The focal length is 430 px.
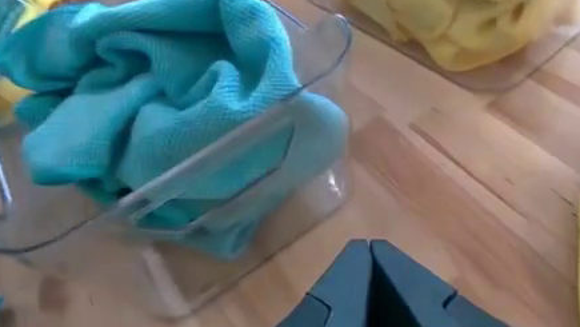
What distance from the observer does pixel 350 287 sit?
0.248ft

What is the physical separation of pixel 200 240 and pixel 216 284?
0.03 m

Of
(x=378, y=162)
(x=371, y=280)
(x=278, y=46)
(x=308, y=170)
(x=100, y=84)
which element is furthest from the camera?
(x=378, y=162)

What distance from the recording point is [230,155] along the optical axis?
182 millimetres

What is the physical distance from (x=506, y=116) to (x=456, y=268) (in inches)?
4.57

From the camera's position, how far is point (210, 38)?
0.21 meters

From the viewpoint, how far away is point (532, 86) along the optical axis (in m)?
0.29

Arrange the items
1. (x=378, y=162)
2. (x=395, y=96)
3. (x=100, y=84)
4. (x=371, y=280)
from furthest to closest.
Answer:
(x=395, y=96)
(x=378, y=162)
(x=100, y=84)
(x=371, y=280)

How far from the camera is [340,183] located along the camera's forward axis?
0.901 ft

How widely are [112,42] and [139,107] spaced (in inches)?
1.53

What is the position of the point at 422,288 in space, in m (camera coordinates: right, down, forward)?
(0.023, 0.022, 0.074)

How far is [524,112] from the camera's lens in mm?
274

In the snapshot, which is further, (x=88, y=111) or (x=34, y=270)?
(x=34, y=270)

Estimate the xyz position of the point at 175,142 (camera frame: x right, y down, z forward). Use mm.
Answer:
(-47, -9, 187)

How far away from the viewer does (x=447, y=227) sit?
0.24 m

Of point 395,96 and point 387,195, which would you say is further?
point 395,96

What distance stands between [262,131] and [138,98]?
0.08m

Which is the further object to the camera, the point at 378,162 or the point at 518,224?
the point at 378,162

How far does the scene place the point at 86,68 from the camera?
259 millimetres

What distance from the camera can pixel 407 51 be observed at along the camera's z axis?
13.18 inches

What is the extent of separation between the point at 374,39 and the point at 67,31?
0.720 ft

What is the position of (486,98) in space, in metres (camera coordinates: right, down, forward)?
(0.136, -0.045, 0.290)

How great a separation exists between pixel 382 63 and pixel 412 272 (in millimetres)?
278
